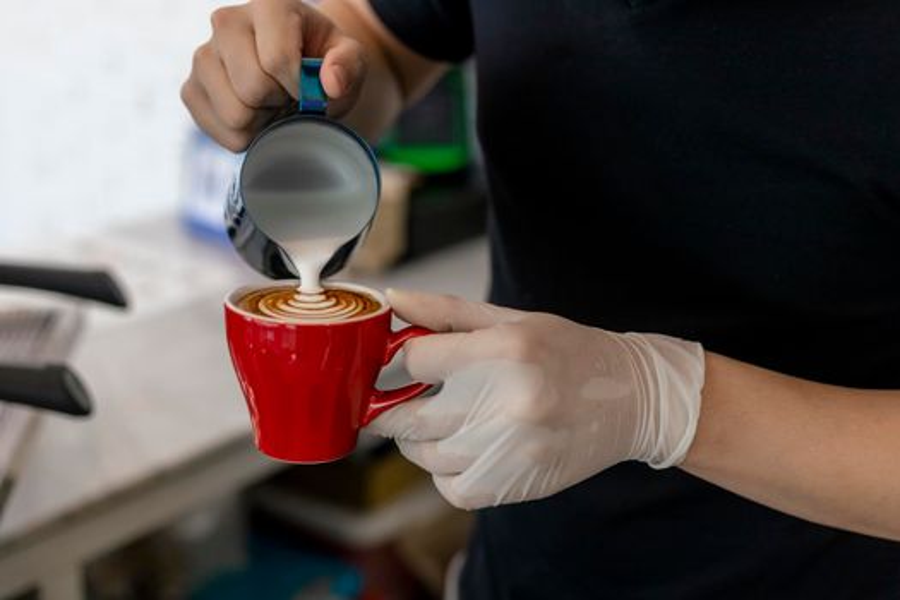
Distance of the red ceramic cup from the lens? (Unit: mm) around 799 mm
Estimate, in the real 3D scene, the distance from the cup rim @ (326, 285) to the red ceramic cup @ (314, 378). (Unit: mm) around 73 mm
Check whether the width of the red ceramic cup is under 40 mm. nope
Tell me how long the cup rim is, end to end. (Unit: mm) around 85 mm
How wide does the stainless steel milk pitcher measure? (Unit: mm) around 74 mm
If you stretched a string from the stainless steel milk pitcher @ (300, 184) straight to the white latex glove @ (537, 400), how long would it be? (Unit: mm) around 175 mm
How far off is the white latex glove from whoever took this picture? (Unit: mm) around 781 mm
